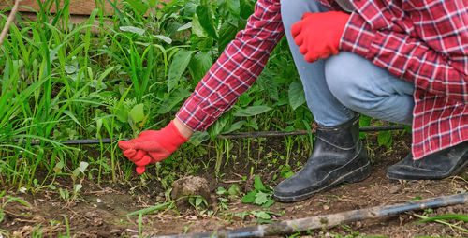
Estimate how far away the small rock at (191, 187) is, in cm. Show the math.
Edge pixels: (170, 192), (210, 190)
Physical size ~ 10.2 cm
Size in pixels = sqrt((210 - 170)**2 + (192 - 190)**2) = 40 px
Focal length ~ 1300 px
Distance from the camera = focal length * physical size / size in pixels = 1300 * 10.2 / 40 = 331.5 cm
